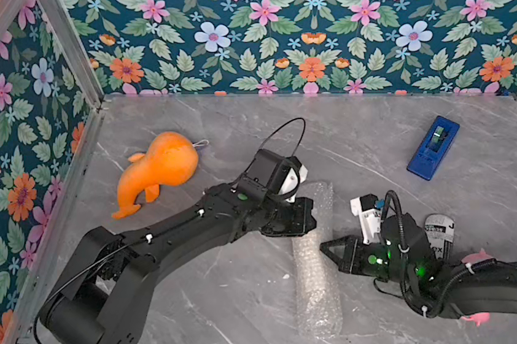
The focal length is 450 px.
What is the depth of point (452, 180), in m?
1.06
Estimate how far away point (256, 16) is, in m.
1.08
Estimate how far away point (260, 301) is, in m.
0.88
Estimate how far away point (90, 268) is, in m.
0.47
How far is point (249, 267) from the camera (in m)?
0.93
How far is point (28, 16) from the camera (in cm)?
97.4
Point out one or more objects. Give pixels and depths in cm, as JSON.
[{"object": "clear bubble wrap sheet", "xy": [319, 301], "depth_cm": 81.4}, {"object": "orange plush toy", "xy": [171, 159], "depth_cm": 99.9}, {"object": "blue tape dispenser box", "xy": [424, 163], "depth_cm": 102.5}, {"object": "american flag can", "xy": [440, 227], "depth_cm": 94.1}, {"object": "pink alarm clock", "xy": [478, 318], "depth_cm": 84.9}]
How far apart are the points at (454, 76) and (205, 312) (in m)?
0.86
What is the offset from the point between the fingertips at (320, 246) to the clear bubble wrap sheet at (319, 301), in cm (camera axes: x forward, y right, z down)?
-6.2, -0.7, 8.6
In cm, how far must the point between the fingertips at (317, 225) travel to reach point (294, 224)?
10.3
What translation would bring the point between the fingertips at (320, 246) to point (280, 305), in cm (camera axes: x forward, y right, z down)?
0.1, -7.8, 11.7
